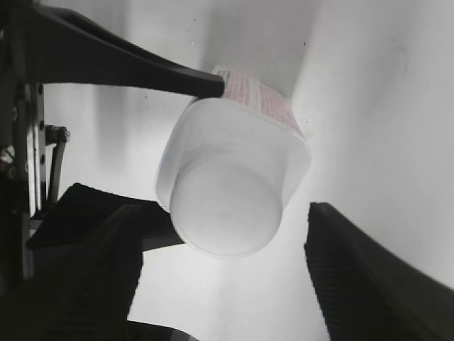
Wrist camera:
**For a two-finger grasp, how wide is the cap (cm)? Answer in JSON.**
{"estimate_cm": 3.8}

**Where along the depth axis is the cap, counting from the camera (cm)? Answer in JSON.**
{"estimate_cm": 11.6}

